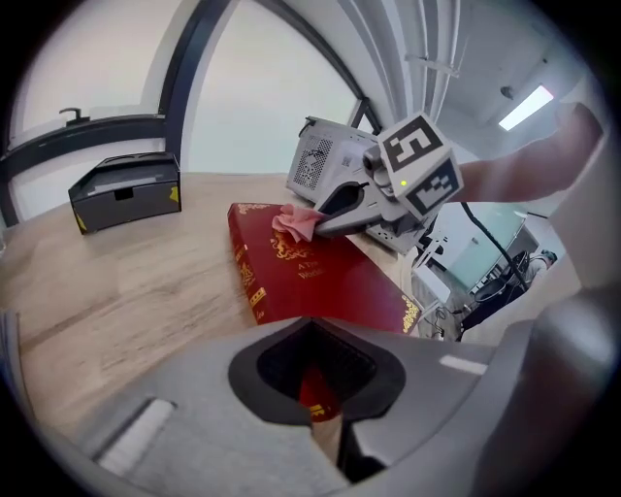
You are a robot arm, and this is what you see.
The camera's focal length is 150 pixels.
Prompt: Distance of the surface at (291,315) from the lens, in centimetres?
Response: 12.1 centimetres

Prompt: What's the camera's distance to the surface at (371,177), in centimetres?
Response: 16.8 centimetres

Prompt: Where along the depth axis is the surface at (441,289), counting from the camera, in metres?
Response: 1.154 metres

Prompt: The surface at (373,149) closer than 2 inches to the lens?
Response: no

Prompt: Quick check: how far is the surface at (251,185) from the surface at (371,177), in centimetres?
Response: 40.9 centimetres

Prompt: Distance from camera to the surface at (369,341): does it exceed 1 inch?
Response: yes

